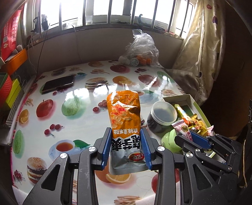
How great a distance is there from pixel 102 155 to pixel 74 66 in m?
0.537

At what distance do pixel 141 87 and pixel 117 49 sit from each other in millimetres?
322

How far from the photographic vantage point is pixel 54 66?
43.8 cm

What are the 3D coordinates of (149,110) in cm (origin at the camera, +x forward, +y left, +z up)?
(30.4, -7.8, -1.3)

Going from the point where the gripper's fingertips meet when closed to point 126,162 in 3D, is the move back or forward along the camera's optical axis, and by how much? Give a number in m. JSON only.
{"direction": "back", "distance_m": 0.032}

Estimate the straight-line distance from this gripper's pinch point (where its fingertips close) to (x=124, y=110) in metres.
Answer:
0.029

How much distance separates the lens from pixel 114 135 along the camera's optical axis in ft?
0.372

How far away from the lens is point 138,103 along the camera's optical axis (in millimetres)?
146

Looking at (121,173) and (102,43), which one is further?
(102,43)

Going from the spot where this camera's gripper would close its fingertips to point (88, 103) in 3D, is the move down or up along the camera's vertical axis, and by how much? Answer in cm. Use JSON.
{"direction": "up", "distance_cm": 4.4}

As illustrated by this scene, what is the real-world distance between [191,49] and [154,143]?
816 millimetres

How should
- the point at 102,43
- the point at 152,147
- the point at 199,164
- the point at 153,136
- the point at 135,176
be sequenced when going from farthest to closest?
the point at 102,43 → the point at 153,136 → the point at 135,176 → the point at 152,147 → the point at 199,164

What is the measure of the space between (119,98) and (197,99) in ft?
2.222

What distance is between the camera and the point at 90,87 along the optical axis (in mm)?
348

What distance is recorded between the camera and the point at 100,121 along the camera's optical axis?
26.0cm

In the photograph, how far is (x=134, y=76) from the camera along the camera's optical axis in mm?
422

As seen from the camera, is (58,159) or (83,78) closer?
(58,159)

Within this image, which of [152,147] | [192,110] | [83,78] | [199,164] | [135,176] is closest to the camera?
[199,164]

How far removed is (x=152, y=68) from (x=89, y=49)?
0.384 m

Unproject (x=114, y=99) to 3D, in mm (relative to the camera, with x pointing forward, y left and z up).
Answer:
(146, 16, 9)

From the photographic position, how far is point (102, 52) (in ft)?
1.665

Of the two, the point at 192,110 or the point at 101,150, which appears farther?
the point at 192,110

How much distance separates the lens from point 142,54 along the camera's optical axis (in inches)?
17.19

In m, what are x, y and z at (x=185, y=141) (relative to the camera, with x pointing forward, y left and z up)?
(0.120, -0.091, -0.054)

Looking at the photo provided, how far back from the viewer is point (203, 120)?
0.267 meters

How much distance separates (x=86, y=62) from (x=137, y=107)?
0.523 metres

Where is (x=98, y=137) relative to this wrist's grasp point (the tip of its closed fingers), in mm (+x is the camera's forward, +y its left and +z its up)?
(100, 66, -44)
